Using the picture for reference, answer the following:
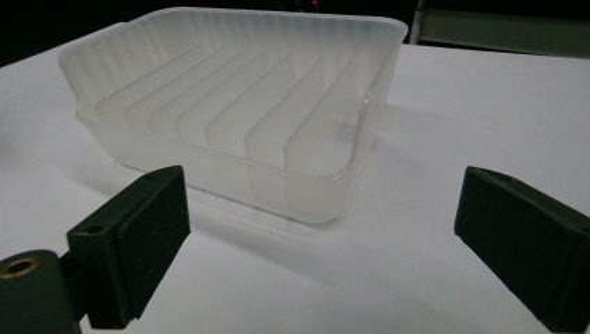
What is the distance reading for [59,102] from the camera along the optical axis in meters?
0.366

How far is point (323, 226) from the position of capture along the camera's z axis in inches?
7.91

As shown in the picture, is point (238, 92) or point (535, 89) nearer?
point (238, 92)

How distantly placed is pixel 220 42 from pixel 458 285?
0.275 metres

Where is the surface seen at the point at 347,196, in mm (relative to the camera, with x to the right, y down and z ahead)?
(32, 19, 186)

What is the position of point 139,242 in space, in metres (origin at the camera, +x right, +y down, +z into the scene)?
(-0.035, 0.017, 0.068)

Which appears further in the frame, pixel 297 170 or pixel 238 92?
pixel 238 92

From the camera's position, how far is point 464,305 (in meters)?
0.158

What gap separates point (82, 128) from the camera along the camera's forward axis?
31.6 centimetres

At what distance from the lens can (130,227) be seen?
0.213 ft

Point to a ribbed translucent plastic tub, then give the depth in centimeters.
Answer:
(237, 105), 20.8 centimeters

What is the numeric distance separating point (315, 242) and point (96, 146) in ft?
0.767

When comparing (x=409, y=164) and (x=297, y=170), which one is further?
(x=409, y=164)

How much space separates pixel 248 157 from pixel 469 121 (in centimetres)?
21.3

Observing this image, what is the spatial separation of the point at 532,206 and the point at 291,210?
13.7 centimetres

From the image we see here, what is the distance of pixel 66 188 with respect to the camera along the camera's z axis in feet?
0.810

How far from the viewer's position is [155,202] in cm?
7.5

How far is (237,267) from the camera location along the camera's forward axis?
184 mm
